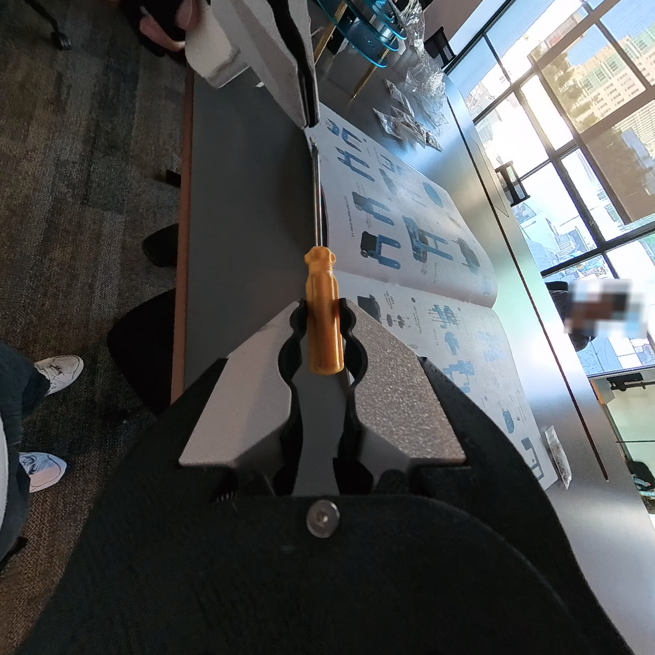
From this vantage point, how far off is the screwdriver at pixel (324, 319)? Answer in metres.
Maybe 0.137 m.
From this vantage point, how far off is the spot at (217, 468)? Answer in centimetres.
Somewhere near 6.3 cm.
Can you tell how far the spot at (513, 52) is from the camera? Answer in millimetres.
It's 3585 mm away.
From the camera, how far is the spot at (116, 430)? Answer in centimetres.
Roughly 98.4 cm from the viewpoint.
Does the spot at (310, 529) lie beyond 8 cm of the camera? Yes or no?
no
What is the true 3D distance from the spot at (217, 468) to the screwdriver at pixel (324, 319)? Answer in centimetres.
Approximately 8.6 cm.
